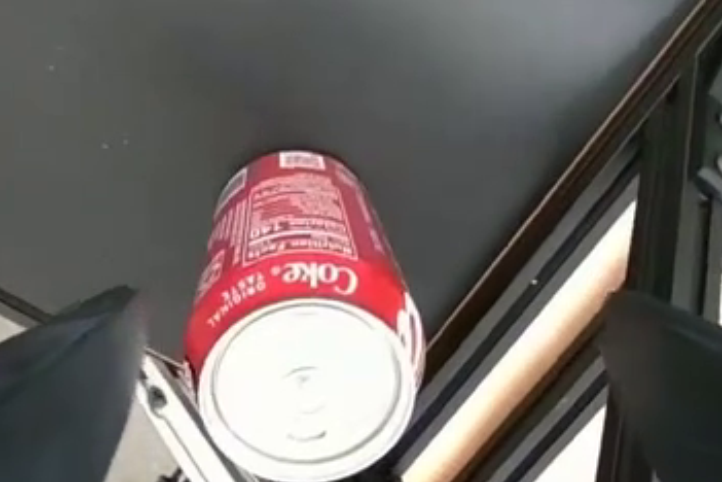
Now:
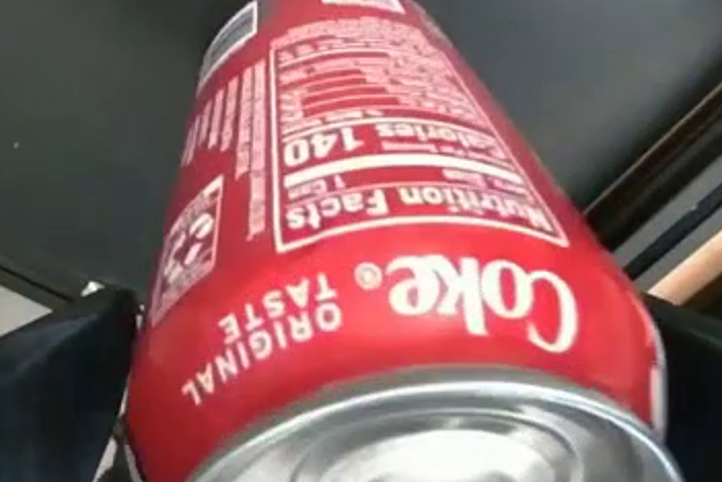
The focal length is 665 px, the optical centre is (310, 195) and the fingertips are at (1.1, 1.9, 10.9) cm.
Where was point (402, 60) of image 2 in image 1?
[311, 194]
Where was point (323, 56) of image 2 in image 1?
[273, 194]
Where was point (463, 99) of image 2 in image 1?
[337, 209]
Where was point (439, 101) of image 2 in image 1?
[322, 210]
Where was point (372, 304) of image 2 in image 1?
[276, 280]
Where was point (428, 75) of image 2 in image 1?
[323, 199]
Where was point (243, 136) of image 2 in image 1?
[234, 232]
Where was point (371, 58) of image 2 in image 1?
[296, 194]
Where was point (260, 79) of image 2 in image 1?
[243, 207]
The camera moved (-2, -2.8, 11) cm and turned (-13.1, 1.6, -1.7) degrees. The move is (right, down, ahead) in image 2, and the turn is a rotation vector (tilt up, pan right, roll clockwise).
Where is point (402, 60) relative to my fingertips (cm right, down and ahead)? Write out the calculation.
In image 1: (311, 194)
Lens distortion: small
Corrected for the turn = (311, 194) rotated by (13.1, -1.6, 1.7) degrees = (294, 39)
Parallax in x = 294 - 402 = -108 px
Pixels from centre = 294 - 310 = -16 px
Depth = (focal length * move right - pixels from centre * move ahead) / parallax = (665 * (-2) - (-16) * 11) / (-108) = (-1330 - (-176)) / (-108) = -1154 / (-108) = 10.7 cm
Right of the camera = (x - centre x) * depth / focal length = (402 - 310) * 10.7 / 665 = 1.5 cm
Down from the camera = (y - centre y) * depth / focal length = (60 - 195) * 10.7 / 665 = -2.2 cm
From the fingertips = (right, down, depth) - fingertips = (1.5, -2.2, 10.7) - (1.1, 1.9, 10.9) = (0.4, -4.1, -0.2) cm
Would closing now pinch that exact spot? no
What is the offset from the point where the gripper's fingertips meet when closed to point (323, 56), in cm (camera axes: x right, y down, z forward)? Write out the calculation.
In image 1: (273, 194)
Lens distortion: small
Corrected for the turn = (273, 194) rotated by (13.1, -1.6, 1.7) degrees = (255, 38)
Parallax in x = 255 - 323 = -68 px
Pixels from centre = 255 - 310 = -55 px
Depth = (focal length * move right - pixels from centre * move ahead) / parallax = (665 * (-2) - (-55) * 11) / (-68) = (-1330 - (-605)) / (-68) = -725 / (-68) = 10.7 cm
Right of the camera = (x - centre x) * depth / focal length = (323 - 310) * 10.7 / 665 = 0.2 cm
Down from the camera = (y - centre y) * depth / focal length = (56 - 195) * 10.7 / 665 = -2.2 cm
From the fingertips = (right, down, depth) - fingertips = (0.2, -2.2, 10.7) - (1.1, 1.9, 10.9) = (-0.9, -4.1, -0.2) cm
Would closing now pinch that exact spot? no
